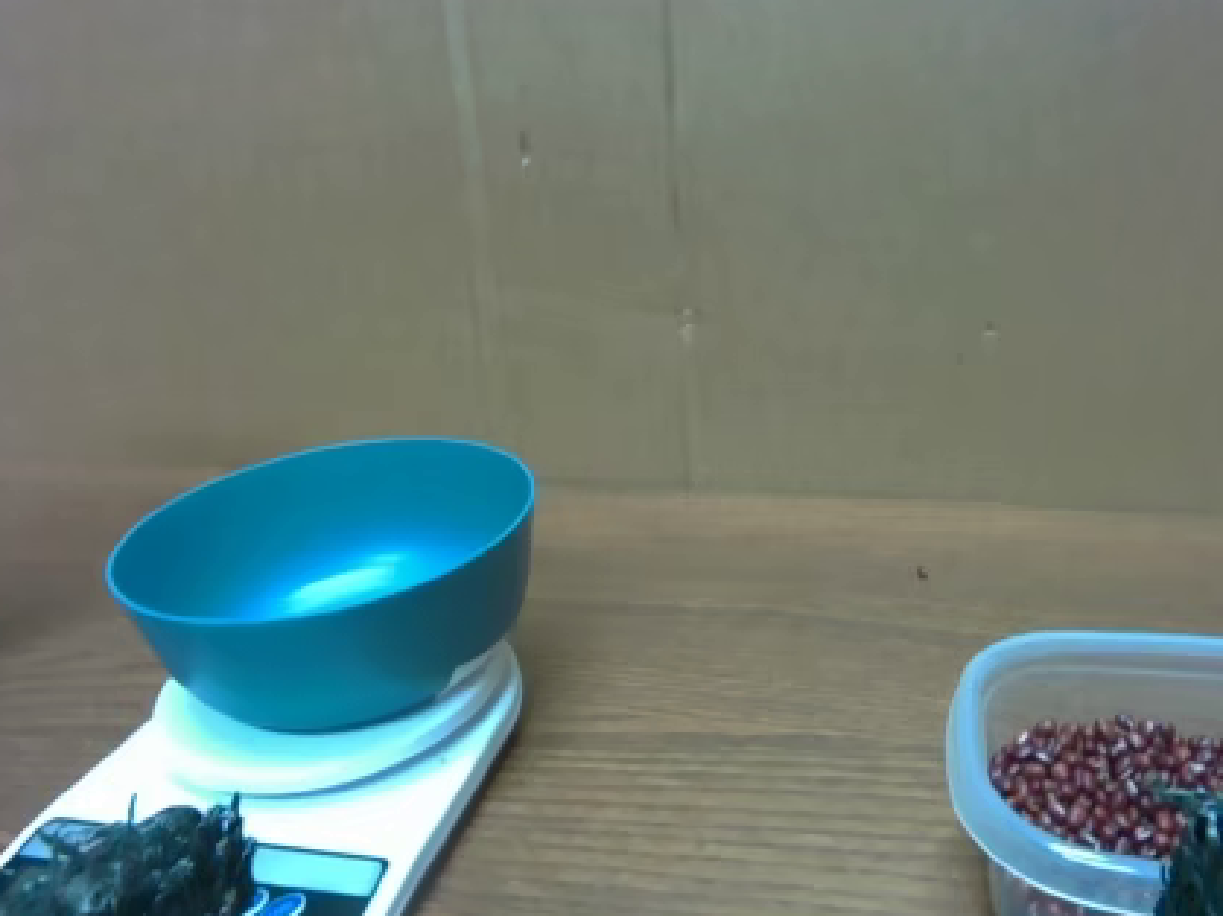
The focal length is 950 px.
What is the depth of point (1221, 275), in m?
0.527
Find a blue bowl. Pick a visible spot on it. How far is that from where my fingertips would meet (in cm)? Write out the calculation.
Where the fingertips would meet: at (711, 859), depth ≈ 9.5 cm
Blue bowl: at (322, 576), depth ≈ 45.1 cm
Ahead = object depth − fingertip depth = 45.1 − 9.5 = 35.6 cm
Right of the fingertips ≈ -18.6 cm
Down from the fingertips ≈ -0.4 cm
Straight-line distance = √(ahead² + right² + down²) = √(35.6² + (-18.6)² + (-0.4)²) = 40.2 cm
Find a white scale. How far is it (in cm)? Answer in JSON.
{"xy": [354, 794], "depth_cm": 35.0}
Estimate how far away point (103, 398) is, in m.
0.742
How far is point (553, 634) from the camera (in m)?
0.490
